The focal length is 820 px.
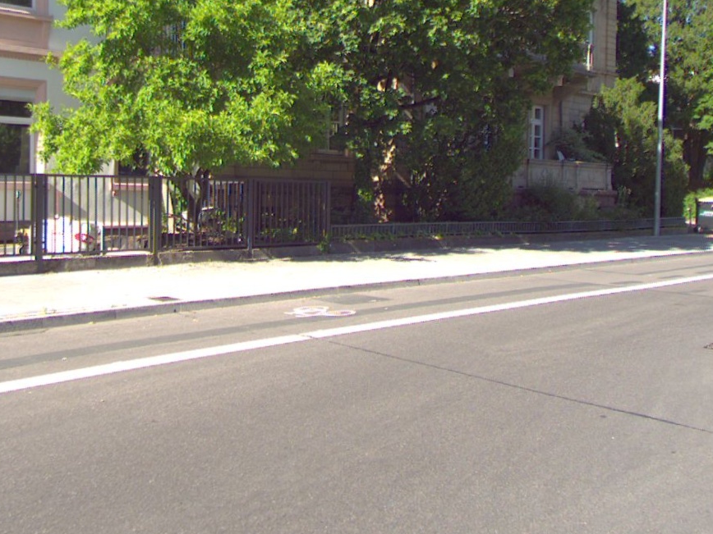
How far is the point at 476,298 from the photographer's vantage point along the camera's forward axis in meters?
12.0

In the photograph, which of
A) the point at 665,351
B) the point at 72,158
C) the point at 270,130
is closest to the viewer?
the point at 665,351

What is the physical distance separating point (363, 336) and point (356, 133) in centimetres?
942

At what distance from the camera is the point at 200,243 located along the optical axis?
14820 millimetres

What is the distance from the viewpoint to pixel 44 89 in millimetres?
16684

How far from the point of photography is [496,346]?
8.56 meters

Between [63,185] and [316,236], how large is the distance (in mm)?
5708

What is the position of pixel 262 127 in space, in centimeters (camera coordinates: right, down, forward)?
(-165, -235, 1410)

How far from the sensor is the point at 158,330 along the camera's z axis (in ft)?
28.0

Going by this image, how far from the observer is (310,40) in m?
16.2

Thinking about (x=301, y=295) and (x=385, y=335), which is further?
(x=301, y=295)

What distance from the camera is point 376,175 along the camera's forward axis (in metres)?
19.7

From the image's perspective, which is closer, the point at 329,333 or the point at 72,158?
the point at 329,333

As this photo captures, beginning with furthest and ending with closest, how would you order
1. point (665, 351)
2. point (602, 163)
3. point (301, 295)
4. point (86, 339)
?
point (602, 163)
point (301, 295)
point (665, 351)
point (86, 339)

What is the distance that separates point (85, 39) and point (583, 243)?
535 inches

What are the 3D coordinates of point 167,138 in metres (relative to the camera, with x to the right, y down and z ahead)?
(-3.15, -2.07, 13.27)

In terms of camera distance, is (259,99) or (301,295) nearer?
(301,295)

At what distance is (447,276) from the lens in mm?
14520

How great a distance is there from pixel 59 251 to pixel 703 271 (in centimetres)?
1256

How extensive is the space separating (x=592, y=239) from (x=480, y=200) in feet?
13.0

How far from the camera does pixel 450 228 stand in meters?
20.5

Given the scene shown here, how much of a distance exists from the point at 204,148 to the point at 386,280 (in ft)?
12.4

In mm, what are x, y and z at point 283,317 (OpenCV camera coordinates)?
(-883, 579, 9740)
